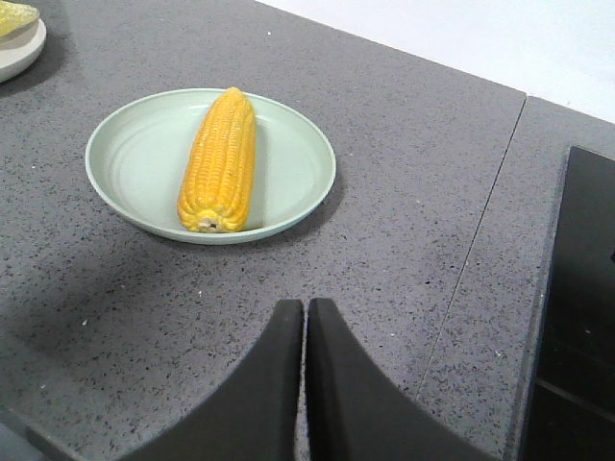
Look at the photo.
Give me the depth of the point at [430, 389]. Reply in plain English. Roughly 0.289 m.
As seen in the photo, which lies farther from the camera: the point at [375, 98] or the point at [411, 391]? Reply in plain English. The point at [375, 98] is deeper.
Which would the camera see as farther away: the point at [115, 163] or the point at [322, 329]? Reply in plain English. The point at [115, 163] is the farther one.
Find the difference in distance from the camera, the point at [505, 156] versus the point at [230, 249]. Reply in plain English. Just about 0.136 m.
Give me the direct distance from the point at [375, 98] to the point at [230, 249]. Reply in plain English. They're about 0.279 m apart.
